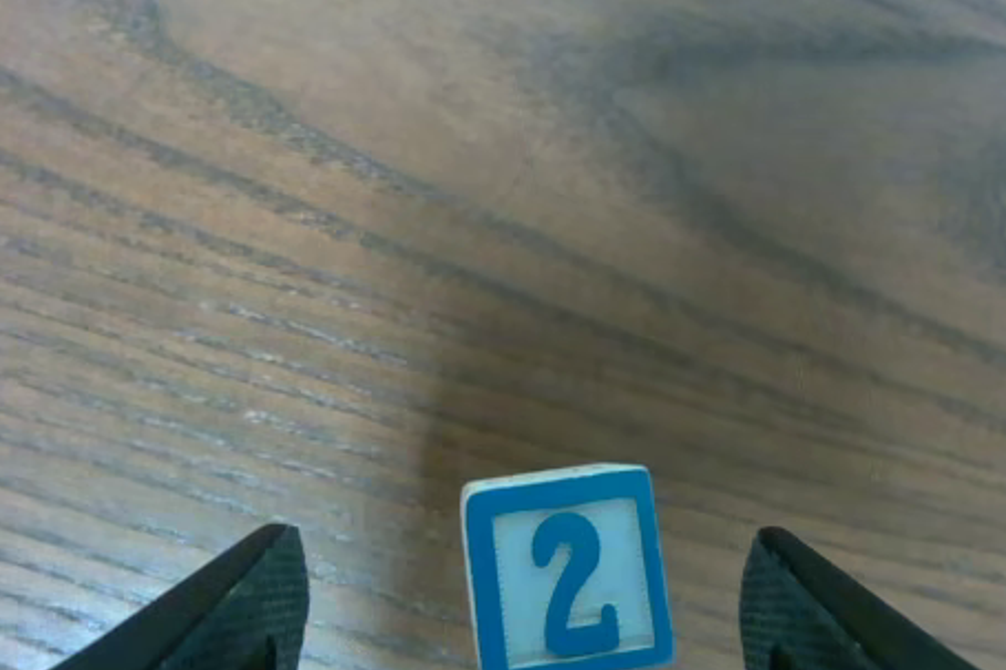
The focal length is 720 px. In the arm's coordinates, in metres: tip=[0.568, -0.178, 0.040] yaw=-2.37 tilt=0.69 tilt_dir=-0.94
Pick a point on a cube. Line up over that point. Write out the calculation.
Cube: at (564, 567)
Going straight down, the gripper lands at: (500, 553)
Gap right in the image ~ 0.010 m
Gap up in the image ~ -0.001 m
Image right, in the arm's axes = (cos(yaw), sin(yaw)) = (cos(-2.37), sin(-2.37)) = (-0.717, -0.697)
Image up, in the arm's axes = (-sin(yaw), cos(yaw)) = (0.697, -0.717)
Move = gap right * image right + gap up * image up = 0.010 * (-0.717, -0.697) + (-0.001) * (0.697, -0.717) = (-0.008, -0.006) m
Target = tip + move = (0.568, -0.178) + (-0.008, -0.006) = (0.560, -0.184) m
Length of the move = sqrt((-0.008)**2 + (-0.006)**2) = 0.010 m
Already lined up (within 0.02 m)? 0.010 < 0.02, so yes
